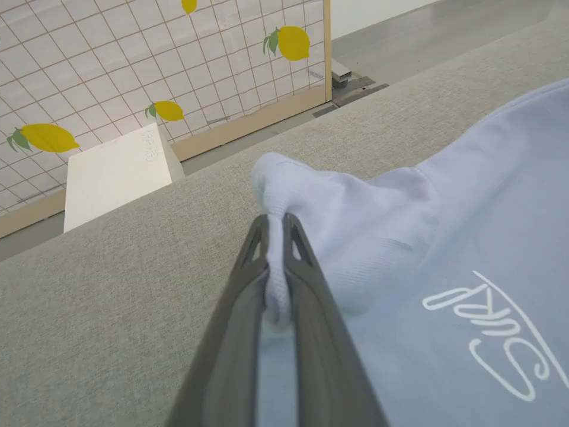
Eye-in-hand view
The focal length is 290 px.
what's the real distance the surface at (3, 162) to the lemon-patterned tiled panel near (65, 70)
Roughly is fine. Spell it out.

ten inches

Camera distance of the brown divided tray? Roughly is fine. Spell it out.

can't see any brown divided tray

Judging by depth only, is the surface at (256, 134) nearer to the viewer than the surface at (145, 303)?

no

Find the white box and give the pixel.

(115, 172)

